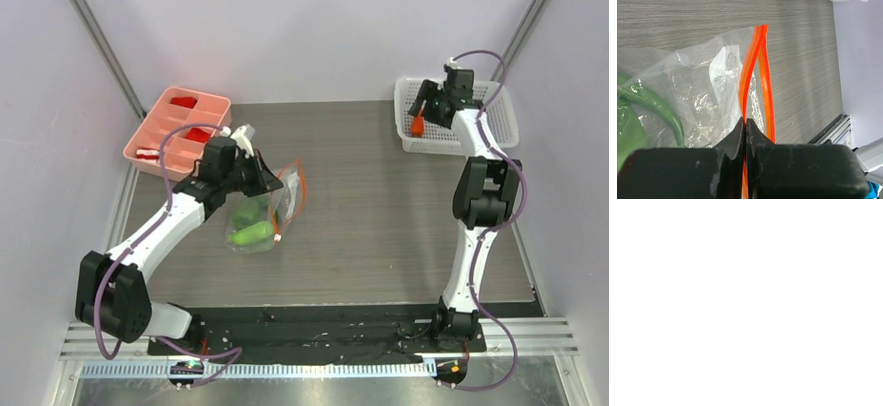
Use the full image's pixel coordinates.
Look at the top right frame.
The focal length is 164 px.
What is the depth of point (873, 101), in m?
0.662
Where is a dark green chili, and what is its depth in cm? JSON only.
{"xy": [656, 105], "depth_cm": 23.2}
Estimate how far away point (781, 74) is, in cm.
44.1
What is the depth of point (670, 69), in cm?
25.3
